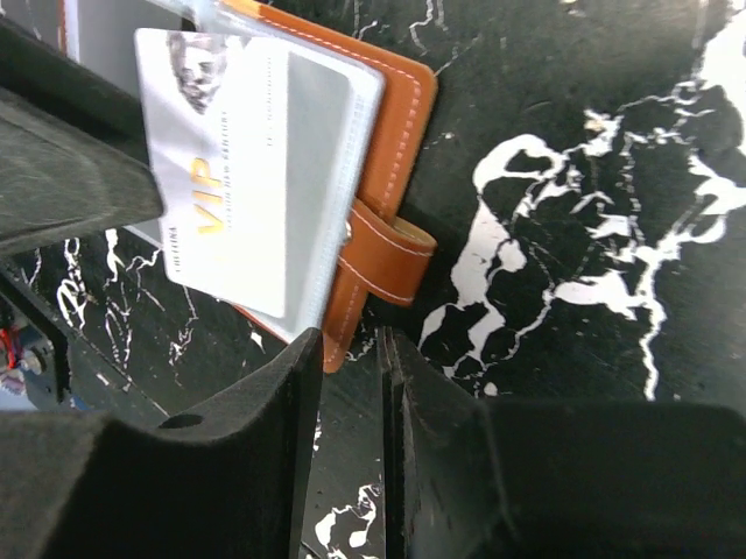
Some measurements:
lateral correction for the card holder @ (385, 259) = right
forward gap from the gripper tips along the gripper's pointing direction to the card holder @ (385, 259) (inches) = 0.2
